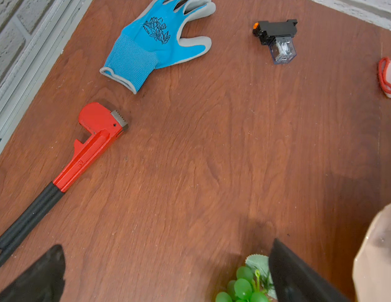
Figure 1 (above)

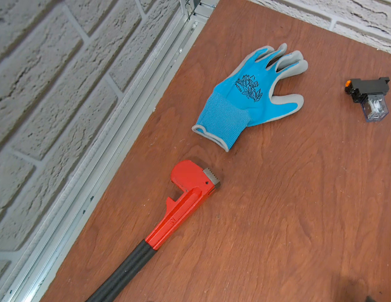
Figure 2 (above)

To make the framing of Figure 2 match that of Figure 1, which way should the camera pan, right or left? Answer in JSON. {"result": "right"}
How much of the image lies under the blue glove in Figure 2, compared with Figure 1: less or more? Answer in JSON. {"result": "less"}
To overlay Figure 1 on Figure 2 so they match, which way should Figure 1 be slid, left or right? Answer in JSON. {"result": "right"}
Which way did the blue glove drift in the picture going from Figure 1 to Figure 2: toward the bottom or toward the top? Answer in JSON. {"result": "toward the bottom"}
